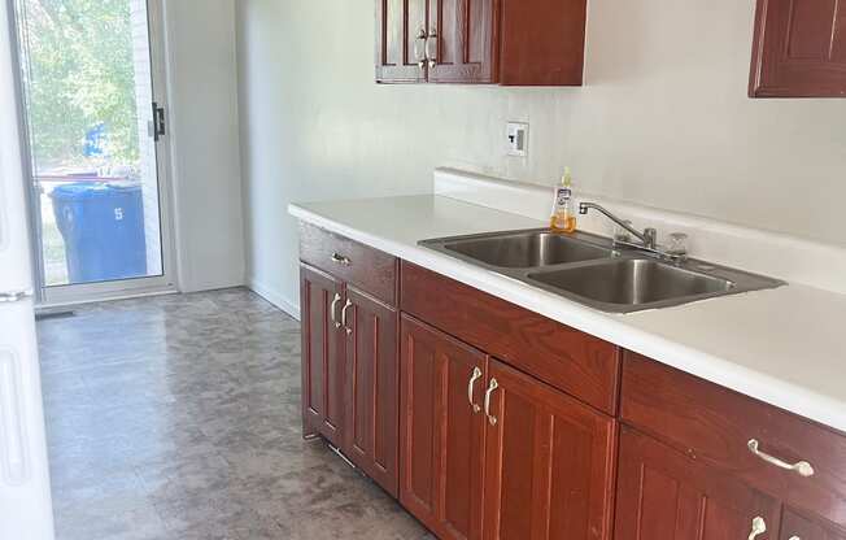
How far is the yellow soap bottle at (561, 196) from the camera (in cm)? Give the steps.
Endpoints: (564, 169), (564, 232)
Real size ≈ 19.0 cm
Size in pixels = 232 − 169 = 63 px
Focal length ≈ 810 px
Distance = focal length × real size / size in pixels = 810 × 19.0 / 63 = 244.3 cm
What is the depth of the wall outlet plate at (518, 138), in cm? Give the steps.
Endpoints: (517, 121), (517, 155)
Real size ≈ 11.9 cm
Size in pixels = 155 − 121 = 34 px
Distance = focal length × real size / size in pixels = 810 × 11.9 / 34 = 283.5 cm
